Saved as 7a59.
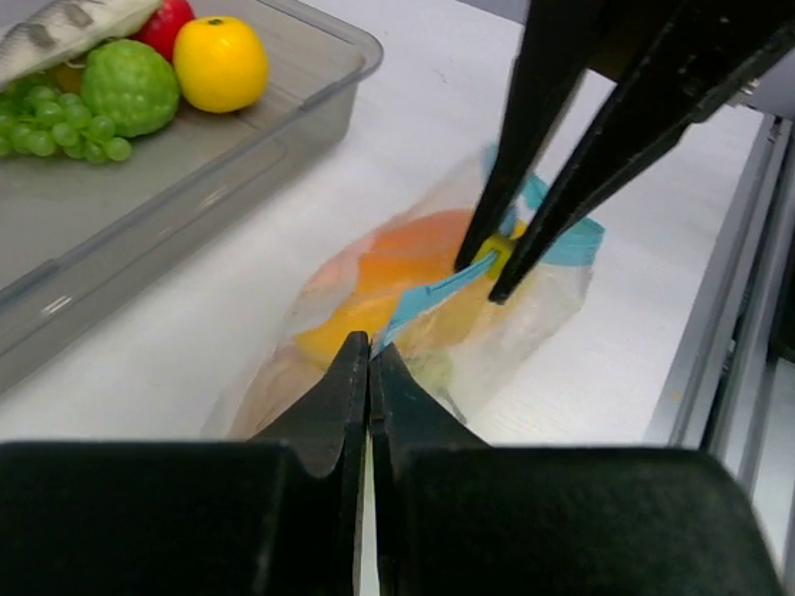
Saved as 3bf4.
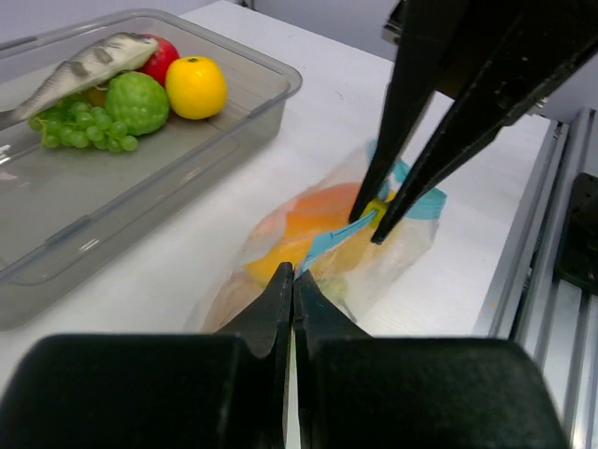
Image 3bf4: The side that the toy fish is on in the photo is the left.
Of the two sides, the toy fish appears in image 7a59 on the left.
